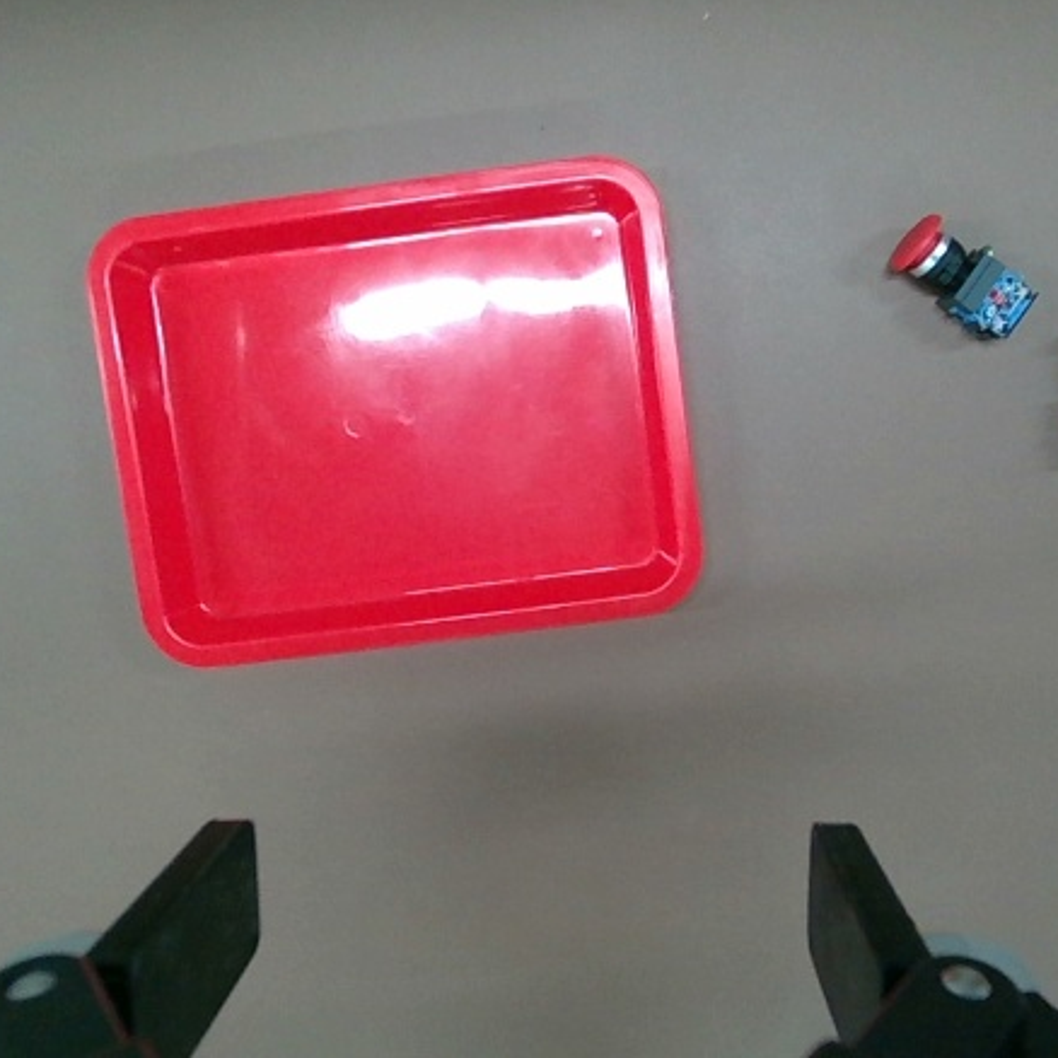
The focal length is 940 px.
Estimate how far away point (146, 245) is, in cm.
53.1
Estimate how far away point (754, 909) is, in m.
0.59
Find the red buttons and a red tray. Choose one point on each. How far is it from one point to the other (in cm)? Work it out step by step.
Red buttons: pixel (965, 274), depth: about 53.4 cm
Red tray: pixel (382, 194), depth: about 52.7 cm
Difference across the image: about 33.4 cm
Depth difference = 53.4 - 52.7 = 0.7 cm
Distance = sqrt(difference across the image^2 + depth difference^2) = sqrt(33.4^2 + 0.7^2) = 33.4 cm
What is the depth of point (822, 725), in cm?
58.1
